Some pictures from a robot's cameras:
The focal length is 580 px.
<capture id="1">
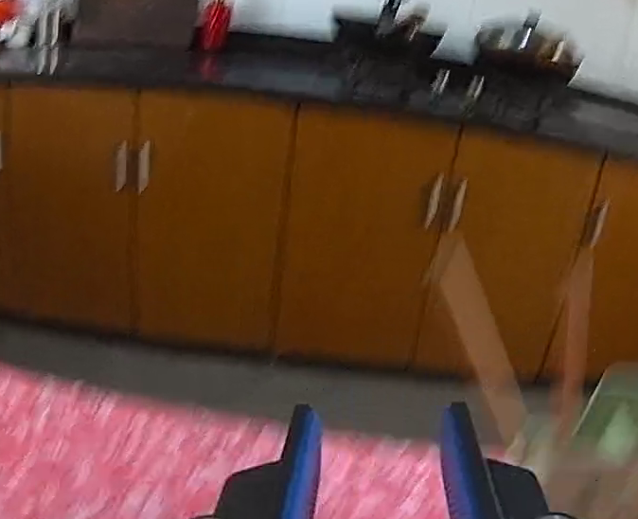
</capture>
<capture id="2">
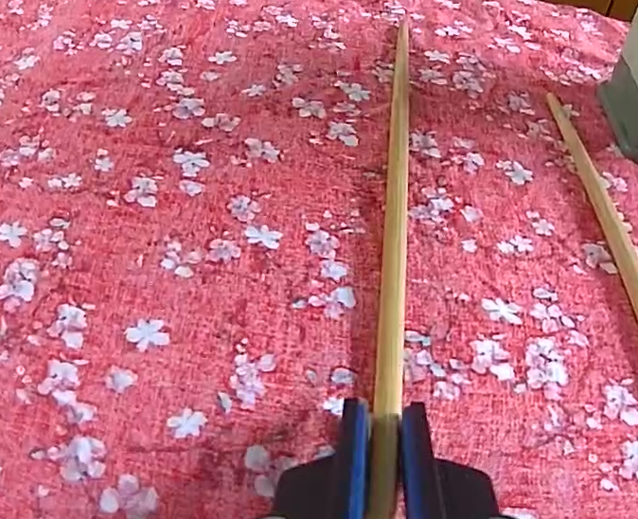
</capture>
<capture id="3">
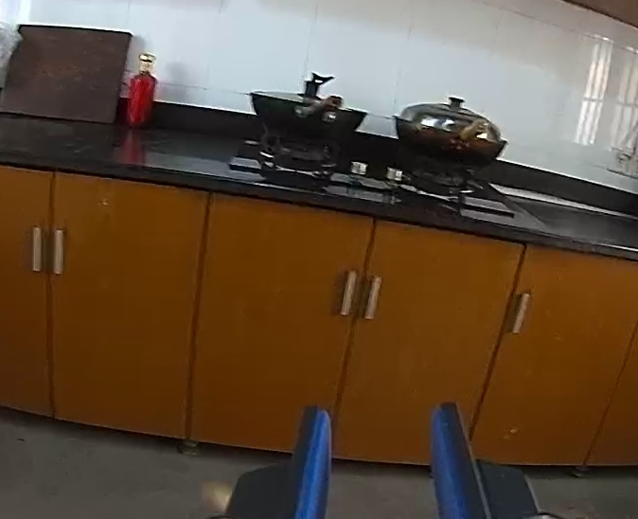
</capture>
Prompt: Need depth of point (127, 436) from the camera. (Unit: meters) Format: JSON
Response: {"estimate_m": 1.47}

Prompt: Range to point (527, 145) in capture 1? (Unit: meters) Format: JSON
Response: {"estimate_m": 1.25}

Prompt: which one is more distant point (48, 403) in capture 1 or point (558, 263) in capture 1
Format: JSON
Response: {"estimate": "point (558, 263) in capture 1"}

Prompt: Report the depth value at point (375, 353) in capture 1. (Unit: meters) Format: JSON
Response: {"estimate_m": 1.50}

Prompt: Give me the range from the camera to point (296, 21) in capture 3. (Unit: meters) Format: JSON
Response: {"estimate_m": 1.64}

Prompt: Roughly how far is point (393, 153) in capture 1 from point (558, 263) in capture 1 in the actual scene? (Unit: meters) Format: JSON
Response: {"estimate_m": 0.50}

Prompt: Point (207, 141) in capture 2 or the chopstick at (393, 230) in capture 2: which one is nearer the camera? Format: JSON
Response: {"estimate": "chopstick at (393, 230) in capture 2"}

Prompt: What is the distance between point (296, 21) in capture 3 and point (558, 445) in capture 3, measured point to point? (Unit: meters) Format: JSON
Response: {"estimate_m": 1.46}

